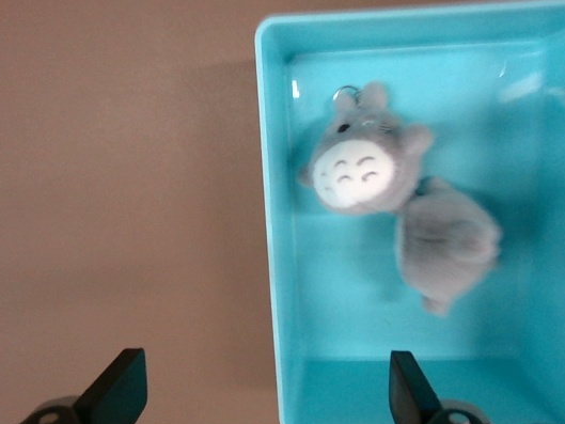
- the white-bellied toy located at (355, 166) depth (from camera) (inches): 12.3
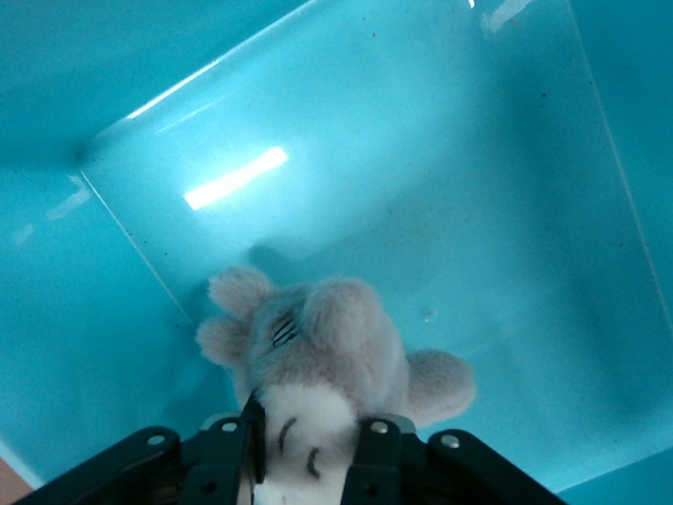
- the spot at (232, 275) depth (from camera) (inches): 7.2
